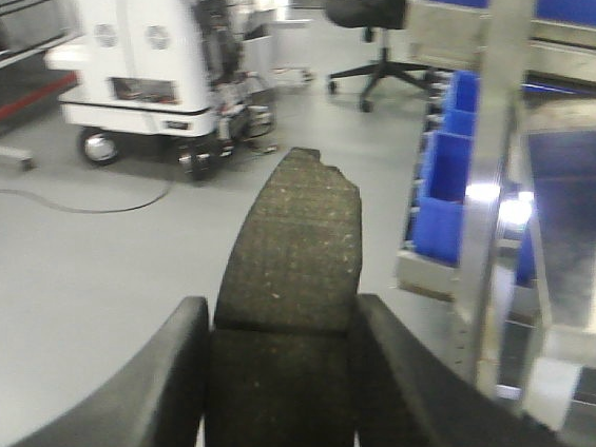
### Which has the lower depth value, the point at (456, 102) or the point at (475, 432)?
The point at (475, 432).

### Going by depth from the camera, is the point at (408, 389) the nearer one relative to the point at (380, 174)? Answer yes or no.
Yes.

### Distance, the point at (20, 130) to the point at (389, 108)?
6.6 ft.

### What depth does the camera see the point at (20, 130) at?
9.2 ft.

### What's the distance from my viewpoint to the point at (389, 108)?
9.2 ft.

